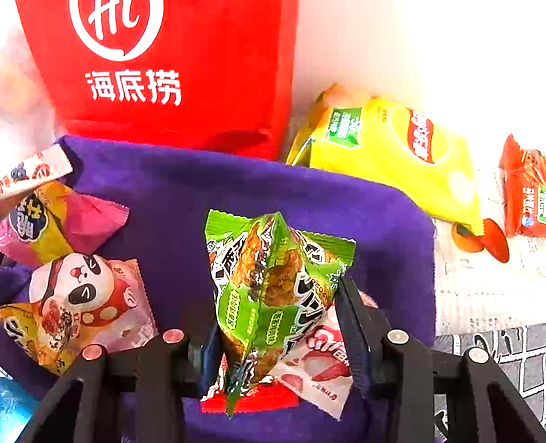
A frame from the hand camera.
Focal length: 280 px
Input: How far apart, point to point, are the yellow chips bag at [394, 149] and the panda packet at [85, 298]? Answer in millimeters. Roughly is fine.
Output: 237
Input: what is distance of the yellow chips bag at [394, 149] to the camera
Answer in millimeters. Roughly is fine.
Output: 209
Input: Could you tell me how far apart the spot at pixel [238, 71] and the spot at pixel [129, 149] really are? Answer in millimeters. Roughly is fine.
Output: 122
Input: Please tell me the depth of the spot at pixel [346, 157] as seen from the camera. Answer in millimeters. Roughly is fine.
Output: 206
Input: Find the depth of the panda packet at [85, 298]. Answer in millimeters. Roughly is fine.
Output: 113
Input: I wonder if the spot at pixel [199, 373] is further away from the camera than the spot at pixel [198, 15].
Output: No.
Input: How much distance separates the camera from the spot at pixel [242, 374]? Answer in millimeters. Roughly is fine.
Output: 76
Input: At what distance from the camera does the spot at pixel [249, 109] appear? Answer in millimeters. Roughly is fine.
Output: 170
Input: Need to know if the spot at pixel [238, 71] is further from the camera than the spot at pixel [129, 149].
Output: No.
